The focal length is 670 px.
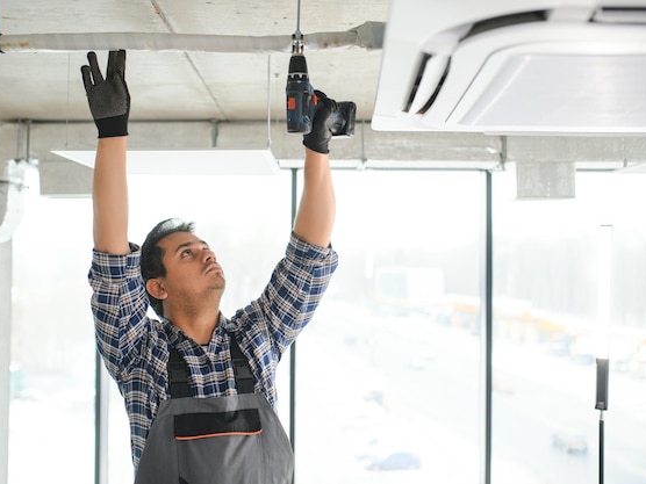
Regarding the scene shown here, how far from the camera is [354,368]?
13.8ft

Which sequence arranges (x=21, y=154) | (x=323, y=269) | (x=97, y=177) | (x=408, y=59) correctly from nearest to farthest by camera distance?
(x=408, y=59)
(x=97, y=177)
(x=323, y=269)
(x=21, y=154)

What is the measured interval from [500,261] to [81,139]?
2.58 m

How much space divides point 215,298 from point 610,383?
3.35m

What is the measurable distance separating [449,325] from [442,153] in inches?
45.9

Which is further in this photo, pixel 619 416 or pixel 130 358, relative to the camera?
pixel 619 416

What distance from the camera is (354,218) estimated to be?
13.8 ft

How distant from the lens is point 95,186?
1.40 metres

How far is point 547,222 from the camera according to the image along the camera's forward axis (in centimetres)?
423

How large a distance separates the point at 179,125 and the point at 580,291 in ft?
8.73

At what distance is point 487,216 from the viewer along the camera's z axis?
166 inches

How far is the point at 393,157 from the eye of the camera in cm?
369

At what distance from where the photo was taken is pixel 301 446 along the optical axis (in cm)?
417

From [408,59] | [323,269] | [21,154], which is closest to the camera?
[408,59]

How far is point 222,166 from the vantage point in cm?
242

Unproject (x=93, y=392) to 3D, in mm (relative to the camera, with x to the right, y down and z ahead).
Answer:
(-1432, 942, 4193)

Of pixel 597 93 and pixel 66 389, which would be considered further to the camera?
pixel 66 389

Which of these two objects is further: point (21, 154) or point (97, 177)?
point (21, 154)

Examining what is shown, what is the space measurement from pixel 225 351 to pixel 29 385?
10.1 ft

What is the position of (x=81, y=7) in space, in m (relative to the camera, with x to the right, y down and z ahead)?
(-0.79, -0.77, 2.22)

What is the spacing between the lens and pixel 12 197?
3543mm

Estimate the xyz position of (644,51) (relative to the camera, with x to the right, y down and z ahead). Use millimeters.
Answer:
(324, -192, 682)

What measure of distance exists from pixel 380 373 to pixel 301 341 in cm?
53
